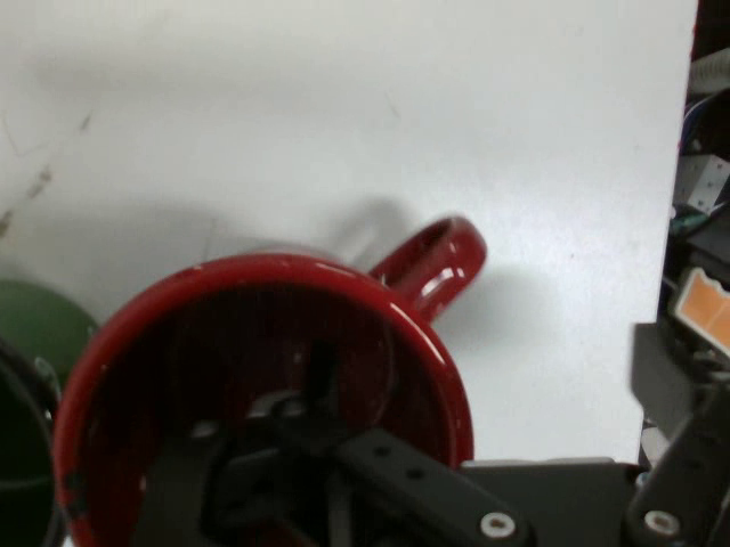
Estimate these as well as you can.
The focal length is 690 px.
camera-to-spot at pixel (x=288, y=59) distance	234 mm
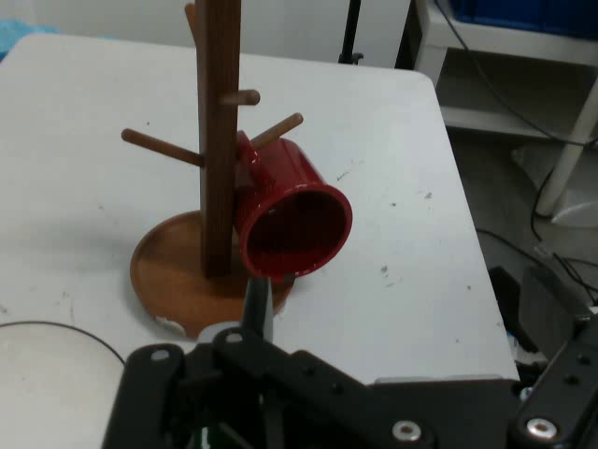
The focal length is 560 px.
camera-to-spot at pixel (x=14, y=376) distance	430 mm
